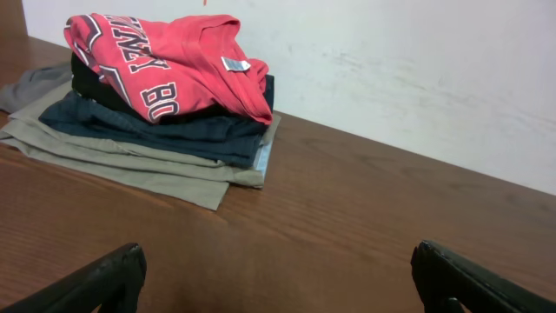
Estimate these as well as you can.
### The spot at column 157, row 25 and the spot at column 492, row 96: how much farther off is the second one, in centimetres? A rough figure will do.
19

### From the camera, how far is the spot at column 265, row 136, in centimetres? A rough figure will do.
48

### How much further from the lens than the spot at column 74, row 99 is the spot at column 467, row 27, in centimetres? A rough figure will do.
17

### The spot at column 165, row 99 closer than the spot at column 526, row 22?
yes

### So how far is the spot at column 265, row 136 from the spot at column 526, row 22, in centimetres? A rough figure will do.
51

